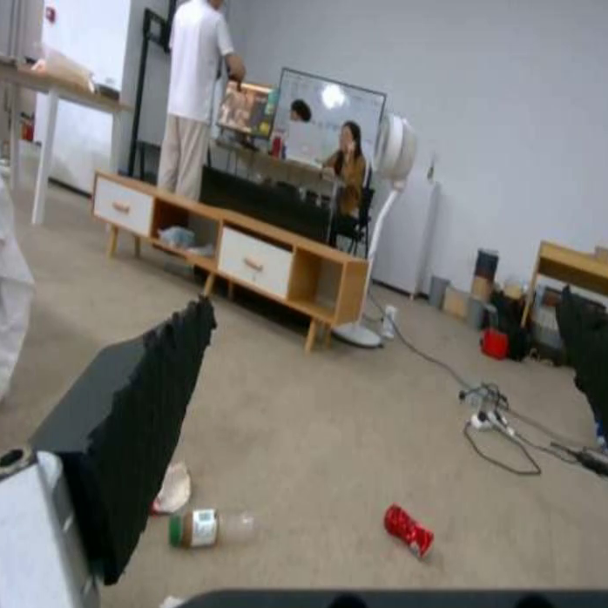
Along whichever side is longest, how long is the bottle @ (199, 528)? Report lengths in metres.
approx. 0.18 m

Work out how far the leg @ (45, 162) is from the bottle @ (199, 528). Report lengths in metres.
approx. 2.74 m

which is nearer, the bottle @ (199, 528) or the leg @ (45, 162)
the bottle

